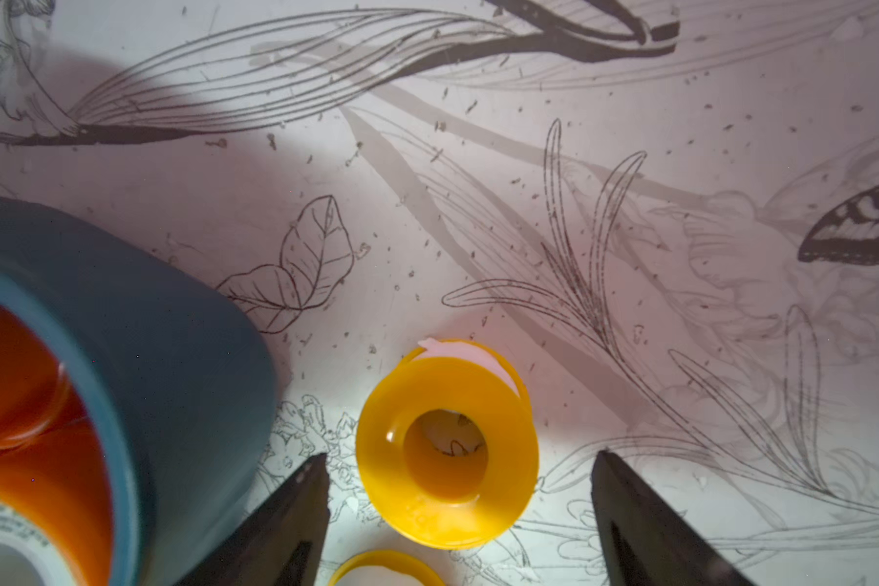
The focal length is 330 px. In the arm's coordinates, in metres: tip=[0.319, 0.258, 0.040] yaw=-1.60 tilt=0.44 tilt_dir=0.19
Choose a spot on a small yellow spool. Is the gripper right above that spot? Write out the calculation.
Small yellow spool: pixel (451, 503)
Going straight down, the gripper lands at: (470, 428)
Error right in the image ≈ -0.004 m
Error up in the image ≈ -0.013 m
Image right, in the arm's axes = (cos(yaw), sin(yaw)) = (cos(-1.60), sin(-1.60)) = (-0.029, -1.000)
Image up, in the arm's axes = (-sin(yaw), cos(yaw)) = (1.000, -0.029)
Move = error right × image right + error up × image up = -0.004 × (-0.029, -1.000) + (-0.013) × (1.000, -0.029) = (-0.013, 0.004) m
New position = tip + move = (0.319, 0.258) + (-0.013, 0.004) = (0.306, 0.262) m
Length of the move = √((-0.013)² + 0.004²) = 0.014 m
Lined up (within 0.02 m)? 0.014 < 0.02, so yes
